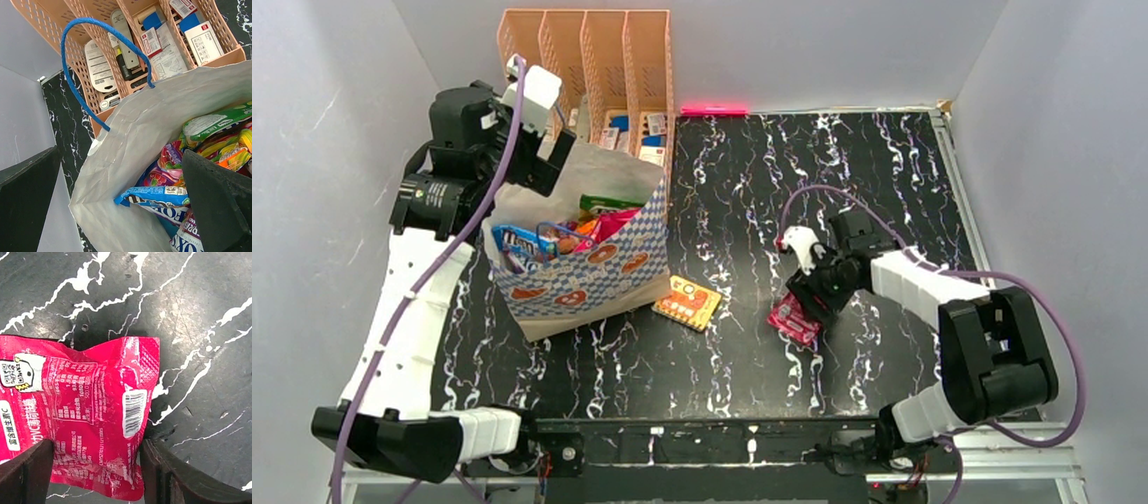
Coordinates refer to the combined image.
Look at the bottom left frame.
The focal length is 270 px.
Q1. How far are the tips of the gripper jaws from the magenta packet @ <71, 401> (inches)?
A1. 1.3 inches

